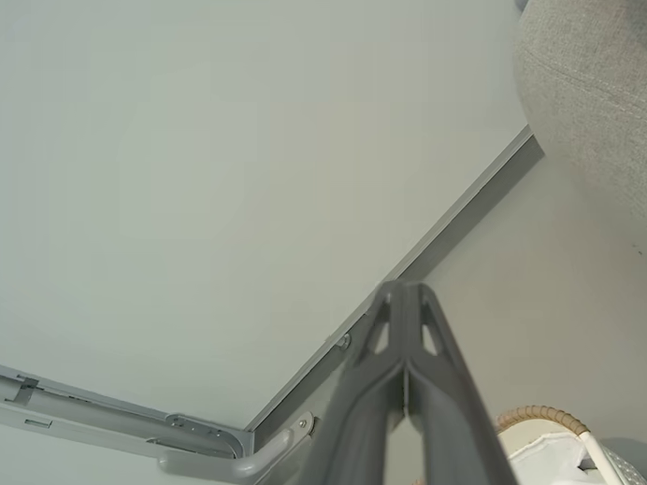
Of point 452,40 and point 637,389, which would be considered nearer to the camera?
point 637,389

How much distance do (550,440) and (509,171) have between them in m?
0.50

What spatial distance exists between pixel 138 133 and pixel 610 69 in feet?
1.89

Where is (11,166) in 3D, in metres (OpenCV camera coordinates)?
(-0.408, -0.099, 0.660)

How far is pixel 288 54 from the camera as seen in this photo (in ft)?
2.00

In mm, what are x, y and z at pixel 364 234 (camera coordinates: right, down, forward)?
(69, -13, 763)

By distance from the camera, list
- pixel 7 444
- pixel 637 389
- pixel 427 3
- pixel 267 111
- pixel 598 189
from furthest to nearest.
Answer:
pixel 7 444 > pixel 267 111 > pixel 427 3 > pixel 637 389 > pixel 598 189

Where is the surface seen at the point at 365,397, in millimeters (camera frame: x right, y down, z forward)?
(7, 24, 71)

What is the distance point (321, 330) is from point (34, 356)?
49.2 centimetres

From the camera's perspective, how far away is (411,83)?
0.64m

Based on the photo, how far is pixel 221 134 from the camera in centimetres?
65.9

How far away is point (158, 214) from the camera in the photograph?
717mm

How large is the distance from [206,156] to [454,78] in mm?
366

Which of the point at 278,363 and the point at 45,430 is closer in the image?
the point at 45,430

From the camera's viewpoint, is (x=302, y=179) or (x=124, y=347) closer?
(x=302, y=179)

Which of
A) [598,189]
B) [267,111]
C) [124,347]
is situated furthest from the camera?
[124,347]

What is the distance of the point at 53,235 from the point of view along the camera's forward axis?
72.1 centimetres

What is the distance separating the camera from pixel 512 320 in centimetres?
62.8

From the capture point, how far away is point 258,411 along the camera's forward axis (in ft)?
3.23

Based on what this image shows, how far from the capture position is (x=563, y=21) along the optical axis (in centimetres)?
28.7

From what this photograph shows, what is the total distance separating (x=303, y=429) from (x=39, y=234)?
1.712 feet

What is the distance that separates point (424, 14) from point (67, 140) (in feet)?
1.62

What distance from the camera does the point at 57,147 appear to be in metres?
0.65
